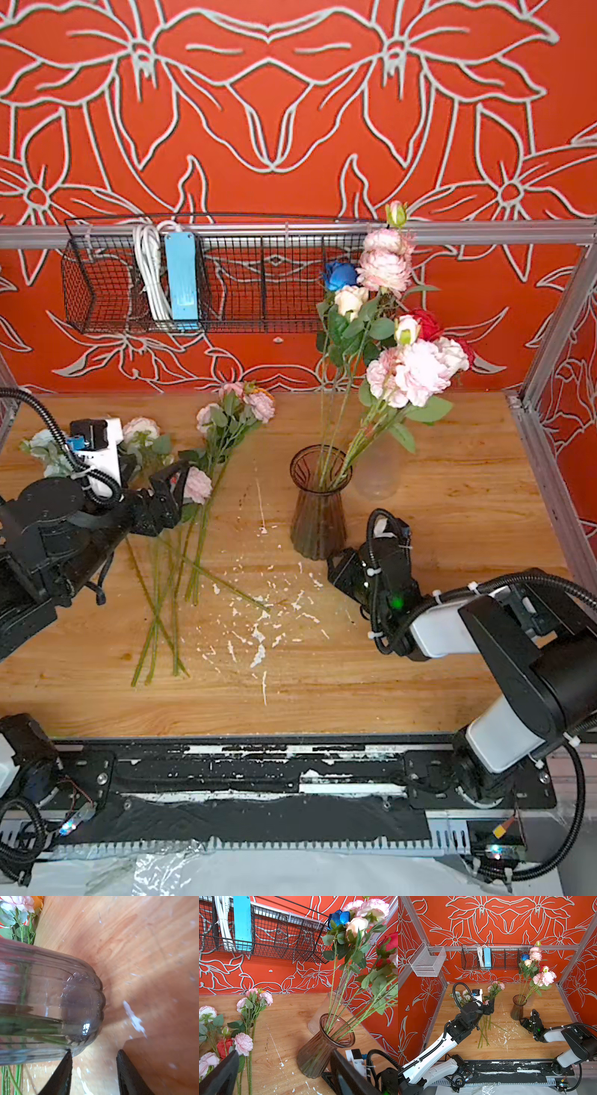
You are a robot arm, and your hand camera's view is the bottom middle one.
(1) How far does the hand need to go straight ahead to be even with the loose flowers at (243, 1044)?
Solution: 7.2 inches.
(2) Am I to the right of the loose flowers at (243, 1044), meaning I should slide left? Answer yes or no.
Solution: Yes.
